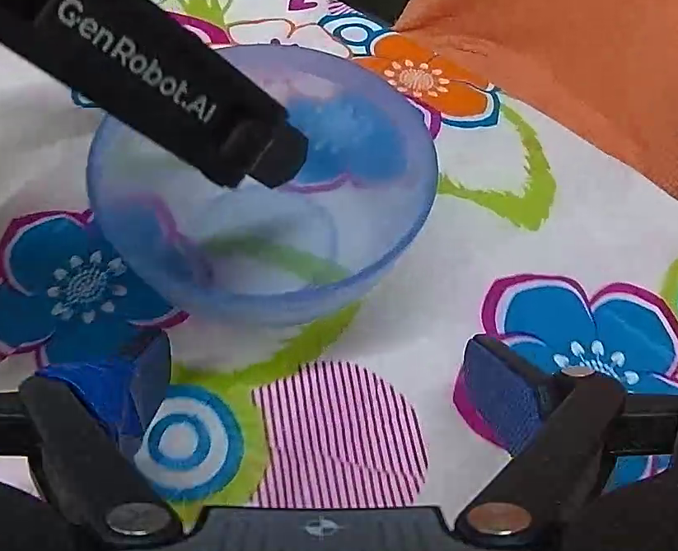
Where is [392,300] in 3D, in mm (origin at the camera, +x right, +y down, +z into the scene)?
(17, 8, 196)

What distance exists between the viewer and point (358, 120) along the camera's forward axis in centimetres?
18.7

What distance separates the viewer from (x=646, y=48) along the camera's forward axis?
530 mm

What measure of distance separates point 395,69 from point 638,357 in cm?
16.0

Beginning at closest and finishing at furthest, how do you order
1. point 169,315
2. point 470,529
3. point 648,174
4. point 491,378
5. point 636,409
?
1. point 470,529
2. point 636,409
3. point 491,378
4. point 169,315
5. point 648,174

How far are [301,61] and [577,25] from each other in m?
0.509

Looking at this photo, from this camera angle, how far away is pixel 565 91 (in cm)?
62.3

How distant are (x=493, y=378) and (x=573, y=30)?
0.586 meters

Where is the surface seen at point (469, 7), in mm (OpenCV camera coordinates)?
(154, -305, 649)

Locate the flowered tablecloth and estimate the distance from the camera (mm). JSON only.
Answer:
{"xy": [572, 219], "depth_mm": 219}

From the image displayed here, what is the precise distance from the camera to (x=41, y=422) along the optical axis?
0.252 ft

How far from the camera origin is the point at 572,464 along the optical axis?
71 millimetres

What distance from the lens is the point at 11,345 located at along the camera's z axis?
0.576 ft

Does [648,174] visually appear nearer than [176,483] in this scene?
No

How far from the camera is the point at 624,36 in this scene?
54.5 cm

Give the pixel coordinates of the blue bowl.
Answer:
(270, 249)

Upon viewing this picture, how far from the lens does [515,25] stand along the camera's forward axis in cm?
63.6

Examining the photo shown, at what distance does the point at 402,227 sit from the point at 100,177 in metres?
0.085

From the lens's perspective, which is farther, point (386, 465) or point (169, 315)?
point (169, 315)
